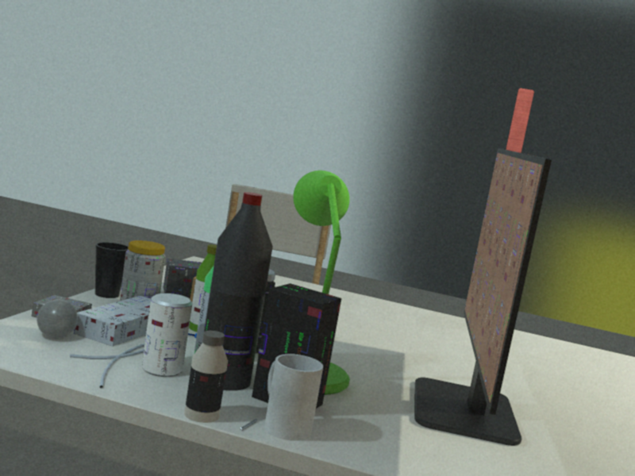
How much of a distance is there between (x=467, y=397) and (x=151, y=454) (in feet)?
4.814

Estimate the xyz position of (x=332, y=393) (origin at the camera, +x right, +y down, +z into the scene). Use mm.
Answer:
(26, 260, 1246)

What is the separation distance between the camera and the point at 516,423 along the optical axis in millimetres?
1231

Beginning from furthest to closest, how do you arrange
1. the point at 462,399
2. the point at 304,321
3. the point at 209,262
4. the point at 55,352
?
the point at 209,262 → the point at 462,399 → the point at 55,352 → the point at 304,321

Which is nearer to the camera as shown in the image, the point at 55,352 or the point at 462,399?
the point at 55,352

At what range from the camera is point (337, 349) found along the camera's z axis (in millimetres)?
1492

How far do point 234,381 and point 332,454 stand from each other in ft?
0.763

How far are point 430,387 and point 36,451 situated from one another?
1.543 metres

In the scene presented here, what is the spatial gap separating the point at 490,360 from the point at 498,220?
29.1 centimetres

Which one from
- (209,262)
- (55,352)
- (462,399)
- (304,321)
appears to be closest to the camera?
(304,321)

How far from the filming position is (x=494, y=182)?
4.668 ft

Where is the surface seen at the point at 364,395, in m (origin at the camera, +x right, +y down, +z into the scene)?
(0.080, 0.267, 1.267)

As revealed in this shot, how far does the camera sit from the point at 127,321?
131.7 centimetres

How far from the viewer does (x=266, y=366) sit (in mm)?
1158

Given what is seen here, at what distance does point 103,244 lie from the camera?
159.5cm

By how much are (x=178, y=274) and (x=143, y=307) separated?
0.834 feet

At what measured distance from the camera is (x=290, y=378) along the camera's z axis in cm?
103.2

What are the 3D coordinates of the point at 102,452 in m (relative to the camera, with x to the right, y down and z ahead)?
(-0.694, 0.694, 2.418)

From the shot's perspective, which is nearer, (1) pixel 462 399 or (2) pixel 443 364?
(1) pixel 462 399

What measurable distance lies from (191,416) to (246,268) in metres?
0.236

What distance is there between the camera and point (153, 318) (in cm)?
118.3

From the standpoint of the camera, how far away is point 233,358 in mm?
1177
